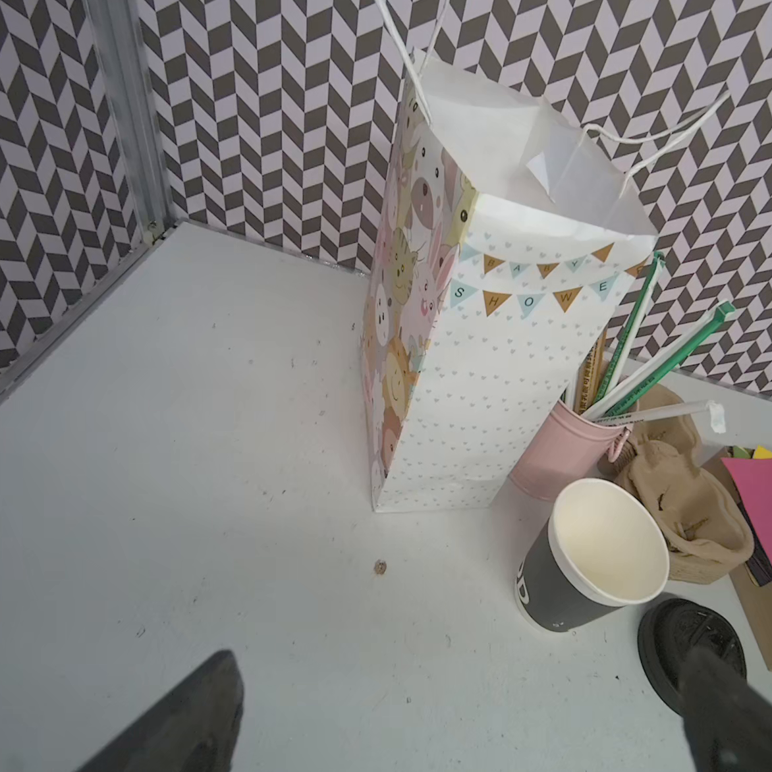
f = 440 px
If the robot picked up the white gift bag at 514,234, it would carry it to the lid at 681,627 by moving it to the right in the frame.
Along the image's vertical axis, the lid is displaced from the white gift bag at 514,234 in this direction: down.
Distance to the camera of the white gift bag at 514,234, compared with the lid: closer.
